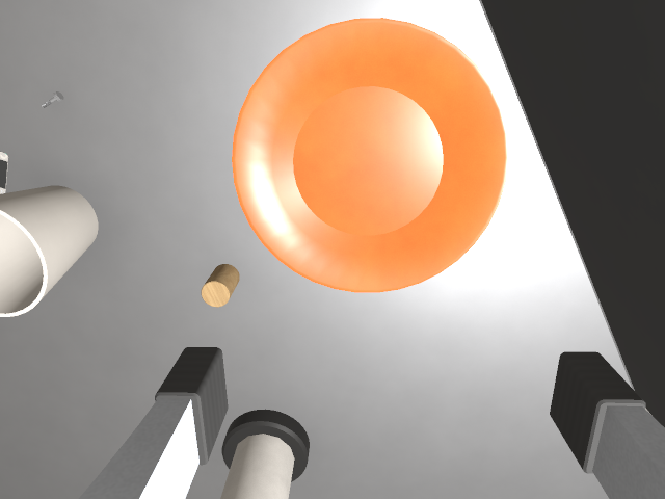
Question: For the TCP to reach the bolt at (56, 97), what translation is needed in the TCP frame?
A) 242 mm right, 65 mm up and 271 mm forward B) 242 mm right, 65 mm down and 271 mm forward C) 242 mm left, 65 mm down and 271 mm forward D) 242 mm left, 65 mm up and 271 mm forward
Answer: D

Question: How close are the fingertips to the cylinder at (220, 285), distance-wise?
A) 285 mm B) 457 mm C) 1181 mm D) 735 mm
Answer: A

Question: Tell me how to nudge the arm so it's aiming right at the spot at pixel (346, 78).
A) 14 mm left and 79 mm down B) 14 mm left and 79 mm up
Answer: B

Question: What lateral offset do the fingertips have to make up to be aligned with the spot at pixel (90, 222)?
A) 232 mm left B) 232 mm right
Answer: A

Question: How far does the hand have to reach forward to get level with the cup at (53, 236)?
A) 209 mm B) 327 mm C) 134 mm
Answer: A

Question: The spot at pixel (486, 396) is the target. How far do I shift sideways and vertically to align?
A) 127 mm left and 216 mm down B) 127 mm right and 216 mm up C) 127 mm left and 216 mm up D) 127 mm right and 216 mm down
Answer: D

Question: If the end effector travels 100 mm straight along where it's pointed, does it stop short of the plate at (370, 155)?
A) Yes B) No
Answer: A

Question: As the gripper's camera sees it, which way, up or down, to aim at the plate at (370, 155)?
A) down B) up
Answer: B

